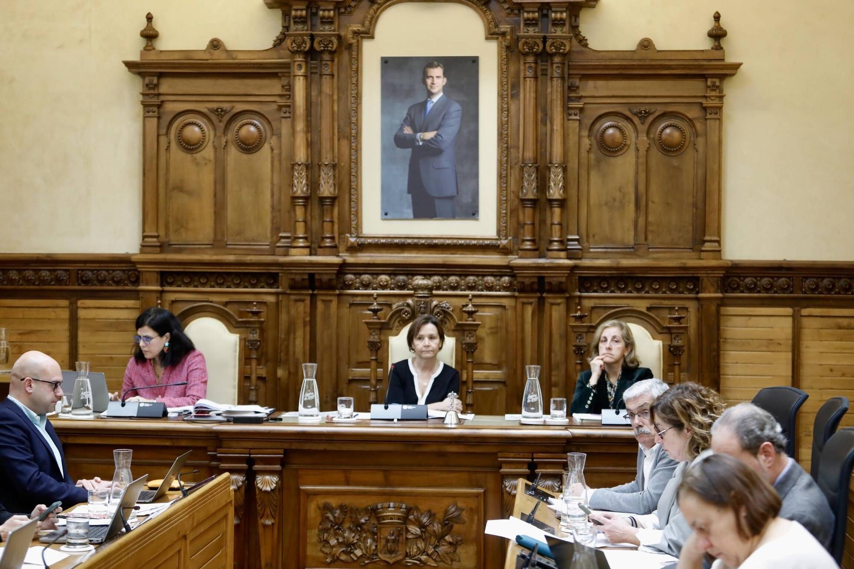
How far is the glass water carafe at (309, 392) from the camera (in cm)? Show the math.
Opposite edges: (307, 362), (309, 421)
Physical span ≈ 28.3 cm
Span in the image = √((309 − 307)² + (421 − 362)²) = 59 px
Focal length ≈ 900 px
Distance from the camera = focal length × physical span / span in the image = 900 × 28.3 / 59 = 431.7 cm
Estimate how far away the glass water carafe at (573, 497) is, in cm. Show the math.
Opposite edges: (577, 452), (571, 532)
Physical span ≈ 26.2 cm
Span in the image = √((577 − 571)² + (532 − 452)²) = 80 px
Distance from the camera = focal length × physical span / span in the image = 900 × 26.2 / 80 = 294.8 cm
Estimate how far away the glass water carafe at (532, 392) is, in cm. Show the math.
Opposite edges: (532, 365), (532, 419)
Physical span ≈ 25.7 cm
Span in the image = 419 − 365 = 54 px
Distance from the camera = focal length × physical span / span in the image = 900 × 25.7 / 54 = 428.3 cm
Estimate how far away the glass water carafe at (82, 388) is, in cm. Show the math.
Opposite edges: (83, 361), (82, 415)
Physical span ≈ 26.8 cm
Span in the image = √((83 − 82)² + (415 − 361)²) = 54 px
Distance from the camera = focal length × physical span / span in the image = 900 × 26.8 / 54 = 446.7 cm
